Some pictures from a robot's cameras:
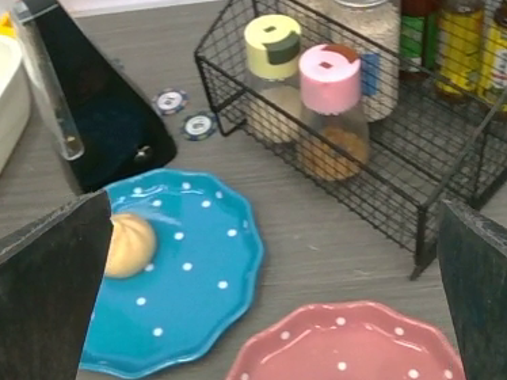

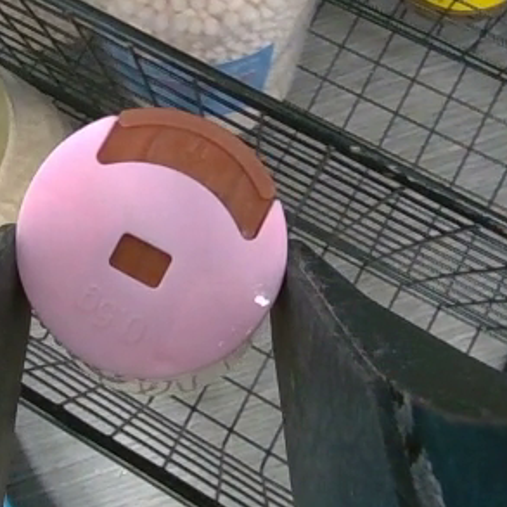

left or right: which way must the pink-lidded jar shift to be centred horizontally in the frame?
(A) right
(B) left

A

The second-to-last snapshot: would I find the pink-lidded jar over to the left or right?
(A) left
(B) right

B

